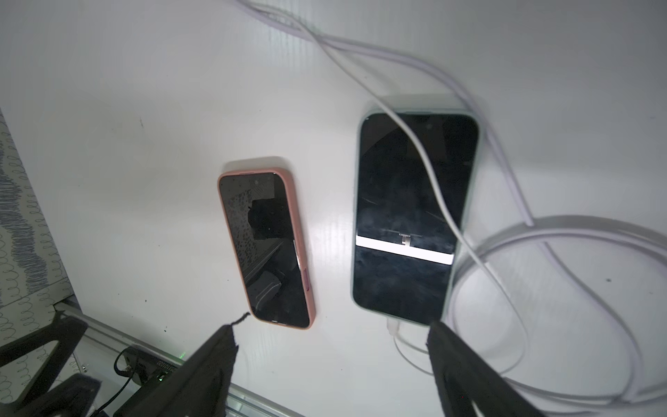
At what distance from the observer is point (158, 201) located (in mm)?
267

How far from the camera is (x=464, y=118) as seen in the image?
13.9 centimetres

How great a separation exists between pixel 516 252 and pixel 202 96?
0.274m

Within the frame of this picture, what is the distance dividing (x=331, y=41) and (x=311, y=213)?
12.2 cm

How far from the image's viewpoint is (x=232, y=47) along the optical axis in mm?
185

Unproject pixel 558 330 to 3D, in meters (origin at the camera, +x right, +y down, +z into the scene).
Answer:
(0.159, 0.082, 0.163)

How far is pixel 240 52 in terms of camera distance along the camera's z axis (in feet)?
0.603

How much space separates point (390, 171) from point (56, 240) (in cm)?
54.8

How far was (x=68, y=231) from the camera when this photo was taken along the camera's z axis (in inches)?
14.20

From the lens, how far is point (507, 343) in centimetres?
17.9

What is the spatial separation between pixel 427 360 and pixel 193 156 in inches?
11.25

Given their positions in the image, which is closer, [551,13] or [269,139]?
[551,13]

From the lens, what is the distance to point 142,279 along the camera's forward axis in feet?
1.069

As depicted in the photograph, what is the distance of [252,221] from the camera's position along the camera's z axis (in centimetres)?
21.6

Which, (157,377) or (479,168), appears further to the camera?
(157,377)

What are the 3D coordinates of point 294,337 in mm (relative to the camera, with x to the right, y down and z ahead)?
(-40, 135, 257)

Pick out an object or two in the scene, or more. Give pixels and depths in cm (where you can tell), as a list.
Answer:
- green-cased phone (408, 216): 17.1 cm
- charging cable (577, 225)

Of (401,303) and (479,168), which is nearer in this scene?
(479,168)
